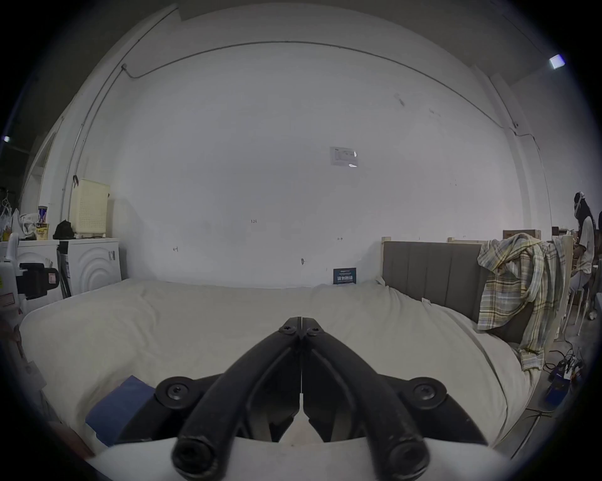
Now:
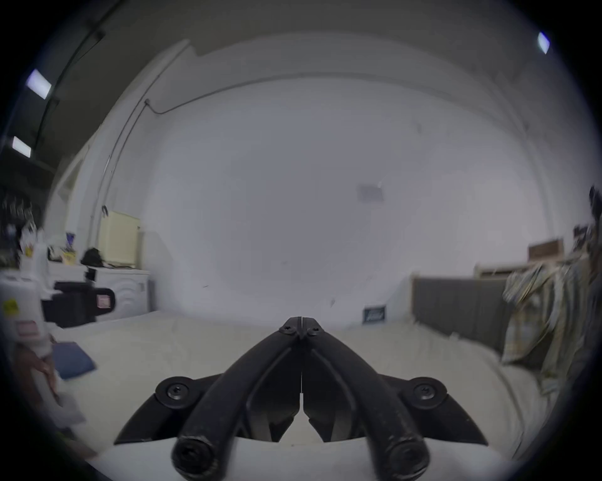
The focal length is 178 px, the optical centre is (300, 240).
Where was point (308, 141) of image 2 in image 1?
[285, 100]
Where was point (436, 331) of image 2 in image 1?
[406, 295]
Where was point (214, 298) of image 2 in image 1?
[183, 260]
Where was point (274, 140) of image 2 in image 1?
[249, 99]
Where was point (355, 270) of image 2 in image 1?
[326, 230]
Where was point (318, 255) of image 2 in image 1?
[288, 214]
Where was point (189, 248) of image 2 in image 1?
[159, 210]
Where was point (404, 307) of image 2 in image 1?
[375, 271]
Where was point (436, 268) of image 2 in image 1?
[409, 236]
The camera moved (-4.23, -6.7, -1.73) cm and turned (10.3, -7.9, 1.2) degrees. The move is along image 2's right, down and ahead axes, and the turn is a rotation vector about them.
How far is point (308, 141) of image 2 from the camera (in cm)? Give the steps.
Match in image 1: (285, 100)
Lens distortion: too large to triangulate
Depth by eye ≈ 146.4 cm
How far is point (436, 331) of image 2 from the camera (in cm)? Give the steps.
Match in image 1: (406, 295)
Lens distortion: too large to triangulate
Depth by eye ≈ 70.7 cm
